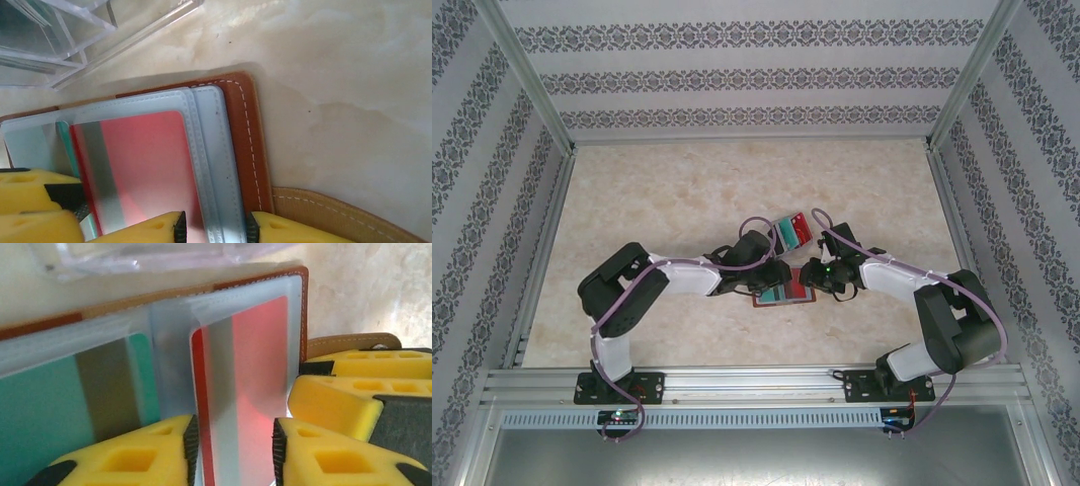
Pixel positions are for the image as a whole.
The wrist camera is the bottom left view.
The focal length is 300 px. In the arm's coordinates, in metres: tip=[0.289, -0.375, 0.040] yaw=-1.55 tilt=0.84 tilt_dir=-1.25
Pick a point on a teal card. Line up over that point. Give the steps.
Teal card: pixel (38, 426)
Spot straight below the gripper: (208, 415)
Error right in the picture ≈ -0.048 m
Error up in the picture ≈ 0.017 m (measured in the arm's xy plane; from this camera angle, the point appears below the landing spot)
Picture right, in the arm's axes = (cos(yaw), sin(yaw)) = (cos(-1.55), sin(-1.55)) = (0.021, -1.000)
Picture up, in the arm's axes = (-sin(yaw), cos(yaw)) = (1.000, 0.021)
Move = error right × picture right + error up × picture up = -0.048 × (0.021, -1.000) + 0.017 × (1.000, 0.021) = (0.016, 0.048) m
Goal = tip + move = (0.289, -0.375) + (0.016, 0.048) = (0.305, -0.327) m
Distance to move = √(0.016² + 0.048²) = 0.051 m
Lined up already (within 0.02 m)? 0.051 ≥ 0.02, so no
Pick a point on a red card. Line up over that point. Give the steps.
Red card: pixel (249, 364)
Spot straight below the gripper: (208, 415)
Error right in the picture ≈ 0.021 m
Error up in the picture ≈ 0.013 m
Picture right, in the arm's axes = (cos(yaw), sin(yaw)) = (cos(-1.55), sin(-1.55)) = (0.021, -1.000)
Picture up, in the arm's axes = (-sin(yaw), cos(yaw)) = (1.000, 0.021)
Move = error right × picture right + error up × picture up = 0.021 × (0.021, -1.000) + 0.013 × (1.000, 0.021) = (0.013, -0.021) m
Goal = tip + move = (0.289, -0.375) + (0.013, -0.021) = (0.302, -0.396) m
Distance to move = √(0.013² + (-0.021)²) = 0.025 m
Lined up already (within 0.02 m)? 0.025 ≥ 0.02, so no
